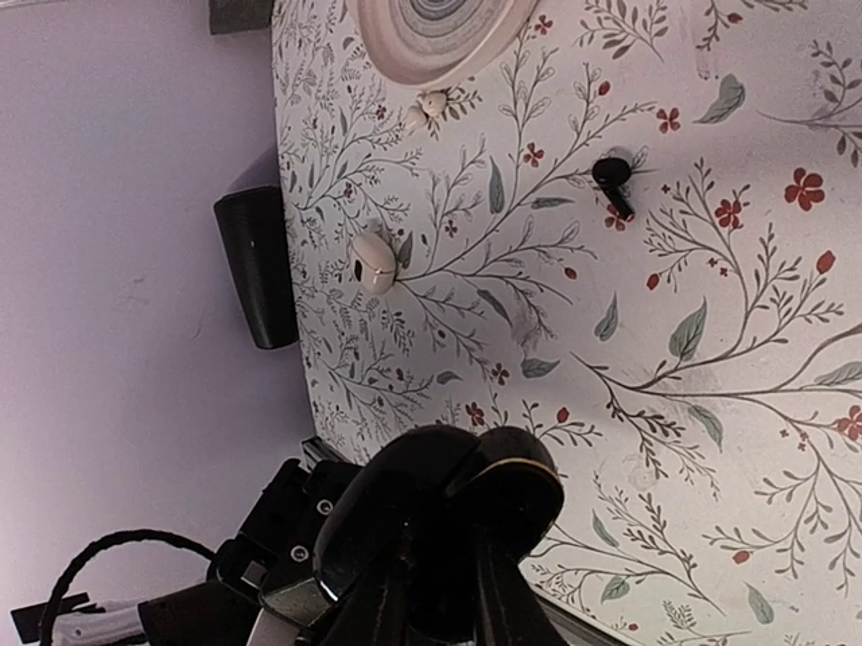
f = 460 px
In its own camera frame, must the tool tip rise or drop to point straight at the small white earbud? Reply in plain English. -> Should be up.
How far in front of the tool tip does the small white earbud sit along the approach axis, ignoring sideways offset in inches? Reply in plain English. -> Roughly 9.9 in ahead of the tips.
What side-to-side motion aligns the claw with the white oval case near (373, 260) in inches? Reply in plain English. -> 1.9 in to the left, approximately.
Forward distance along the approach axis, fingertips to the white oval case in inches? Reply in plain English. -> About 11.2 in, forward only.
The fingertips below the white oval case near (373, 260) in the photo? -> Yes.
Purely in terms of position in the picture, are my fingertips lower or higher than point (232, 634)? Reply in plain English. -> The fingertips are higher in the picture.
